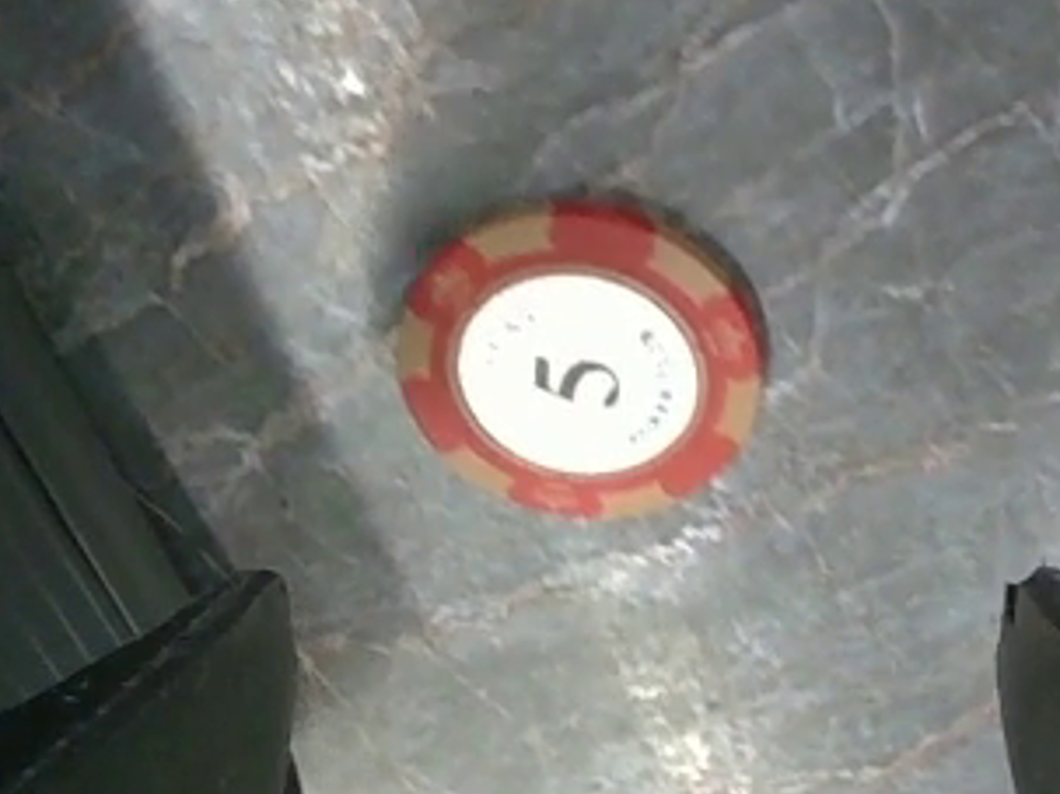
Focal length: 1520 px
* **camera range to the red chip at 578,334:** 16 centimeters
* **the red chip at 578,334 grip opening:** 4 centimeters
